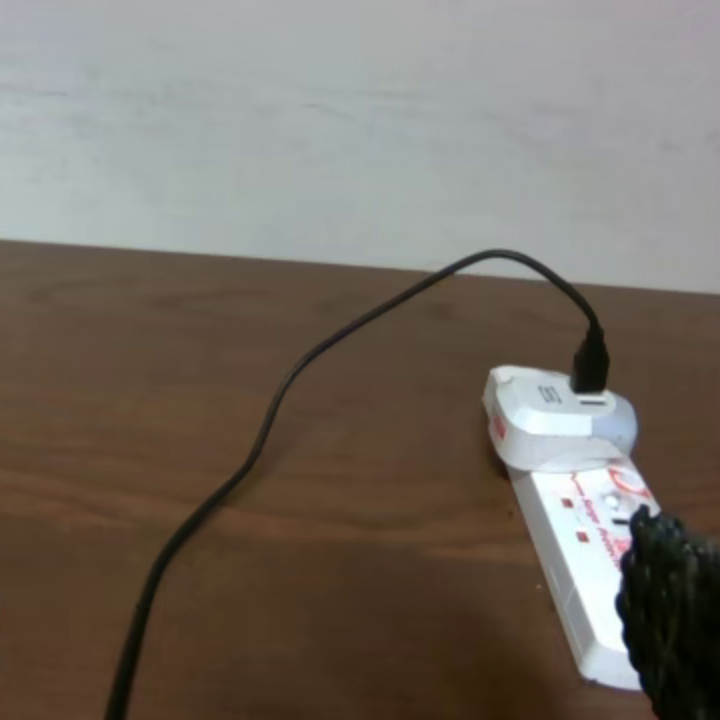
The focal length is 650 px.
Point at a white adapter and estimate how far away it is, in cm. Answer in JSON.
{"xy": [563, 433], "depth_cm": 32.1}
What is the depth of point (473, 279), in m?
0.60
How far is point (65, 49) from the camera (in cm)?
53.8
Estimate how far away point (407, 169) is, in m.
0.57
